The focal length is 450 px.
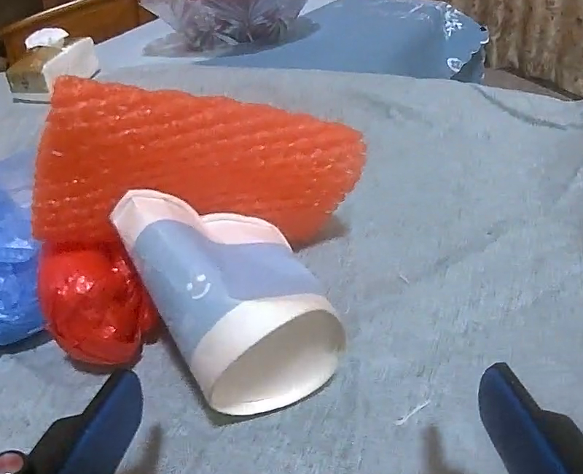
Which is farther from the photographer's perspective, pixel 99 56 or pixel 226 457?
pixel 99 56

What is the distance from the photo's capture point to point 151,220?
147mm

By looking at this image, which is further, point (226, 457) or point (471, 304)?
point (471, 304)

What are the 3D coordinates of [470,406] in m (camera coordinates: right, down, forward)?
(0.065, 0.062, 0.146)

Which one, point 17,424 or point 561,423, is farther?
point 17,424

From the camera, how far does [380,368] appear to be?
0.165 metres

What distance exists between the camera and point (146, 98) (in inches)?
5.51

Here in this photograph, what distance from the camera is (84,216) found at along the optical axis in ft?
0.505

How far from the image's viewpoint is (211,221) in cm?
17.0

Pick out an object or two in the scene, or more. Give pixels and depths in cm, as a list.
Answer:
- cup [231,287]: 12.9 cm

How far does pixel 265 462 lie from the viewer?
0.458 feet

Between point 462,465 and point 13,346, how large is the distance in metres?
0.205

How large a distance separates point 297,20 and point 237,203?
595 millimetres

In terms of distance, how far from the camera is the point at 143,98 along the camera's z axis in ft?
0.456

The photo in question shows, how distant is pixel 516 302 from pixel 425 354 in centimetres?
5.1

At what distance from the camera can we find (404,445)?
13.9 cm

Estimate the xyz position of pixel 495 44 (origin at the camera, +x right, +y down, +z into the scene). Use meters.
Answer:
(1.012, -0.972, 1.939)

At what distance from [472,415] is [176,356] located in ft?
0.390
